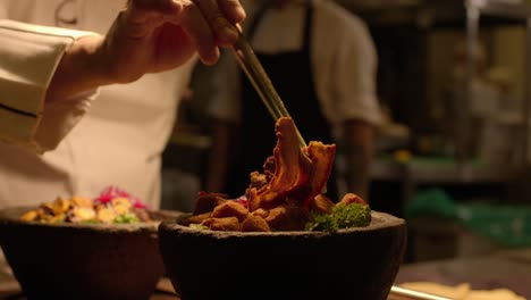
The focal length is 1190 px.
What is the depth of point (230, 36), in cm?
108.7
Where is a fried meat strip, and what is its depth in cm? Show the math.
Location: (293, 171)
Edge pixels: (253, 210), (313, 142)
Apparent span = √((313 - 253)² + (210 - 142)²) = 91 px
True span ≈ 7.6 cm
Distance from the camera = focal length × true span / apparent span = 1190 × 7.6 / 91 = 99.4 cm
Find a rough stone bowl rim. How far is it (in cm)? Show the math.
Location: (286, 233)
Edge pixels: (159, 228), (404, 224)
Apparent span = √((404 - 159)² + (228 - 224)²) = 245 px
True span ≈ 20.7 cm
Distance from the camera = focal length × true span / apparent span = 1190 × 20.7 / 245 = 100.5 cm
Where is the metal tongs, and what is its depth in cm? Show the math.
Location: (261, 81)
Edge pixels: (238, 30), (301, 147)
Apparent span = √((301 - 238)² + (147 - 30)²) = 133 px
True span ≈ 12.0 cm
Distance from the camera = focal length × true span / apparent span = 1190 × 12.0 / 133 = 107.4 cm
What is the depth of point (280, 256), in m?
0.935
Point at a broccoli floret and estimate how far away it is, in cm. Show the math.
Location: (340, 218)
Edge pixels: (306, 225), (370, 211)
Apparent span = √((370 - 306)² + (225 - 211)²) = 66 px
True span ≈ 5.4 cm
Distance from the camera = focal length × true span / apparent span = 1190 × 5.4 / 66 = 97.4 cm
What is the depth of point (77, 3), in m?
1.491
